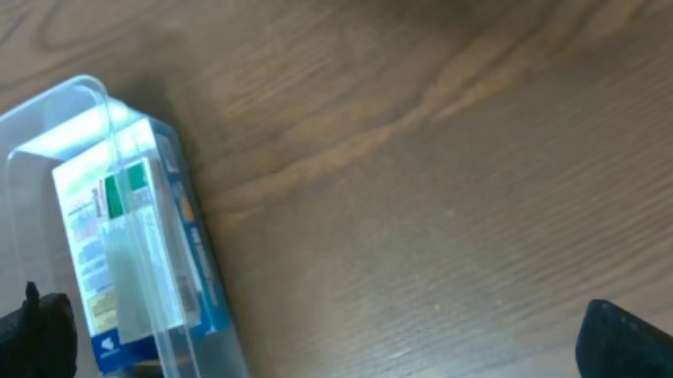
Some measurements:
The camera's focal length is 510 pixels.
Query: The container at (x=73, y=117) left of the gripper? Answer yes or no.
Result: yes
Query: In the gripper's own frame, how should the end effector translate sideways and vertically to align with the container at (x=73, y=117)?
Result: You'd move 18.4 centimetres left and 5.8 centimetres down.
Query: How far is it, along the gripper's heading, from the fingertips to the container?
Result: That'd be 27.0 centimetres.
